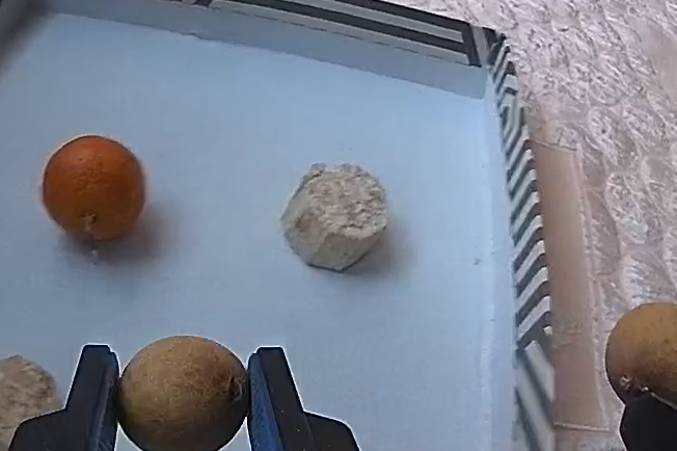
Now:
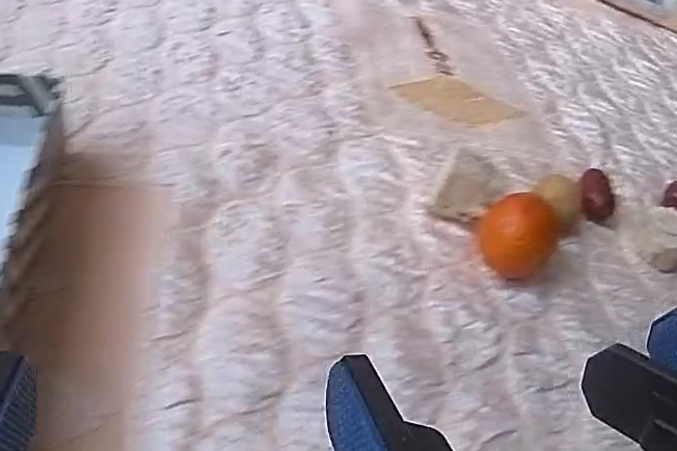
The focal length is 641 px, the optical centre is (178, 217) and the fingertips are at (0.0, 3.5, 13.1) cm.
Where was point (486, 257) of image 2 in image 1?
out of view
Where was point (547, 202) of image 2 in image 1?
out of view
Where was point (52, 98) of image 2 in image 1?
[491, 50]
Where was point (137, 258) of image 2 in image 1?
[567, 204]
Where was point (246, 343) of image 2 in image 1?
[654, 287]
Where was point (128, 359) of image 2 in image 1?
[581, 286]
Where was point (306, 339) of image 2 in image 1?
out of view
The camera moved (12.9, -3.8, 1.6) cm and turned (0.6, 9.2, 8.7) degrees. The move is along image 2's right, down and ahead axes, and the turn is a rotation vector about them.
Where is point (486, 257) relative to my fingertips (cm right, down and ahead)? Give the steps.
Same point in image 1: out of view, so can't triangulate
Depth ≈ 22.4 cm
Right of the camera ≈ 11.7 cm
Down from the camera ≈ 1.5 cm
Offset = (right, down, depth) - fingertips = (11.7, 1.5, 22.4) - (0.0, 3.5, 13.1) = (11.7, -2.0, 9.3) cm
Between the fingers? no
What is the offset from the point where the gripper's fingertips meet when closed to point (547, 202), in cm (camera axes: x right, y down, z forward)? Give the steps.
Same point in image 1: out of view, so can't triangulate
Depth ≈ 21.8 cm
Right of the camera ≈ 14.3 cm
Down from the camera ≈ -0.6 cm
Offset = (right, down, depth) - fingertips = (14.3, -0.6, 21.8) - (0.0, 3.5, 13.1) = (14.3, -4.1, 8.7) cm
Between the fingers? no
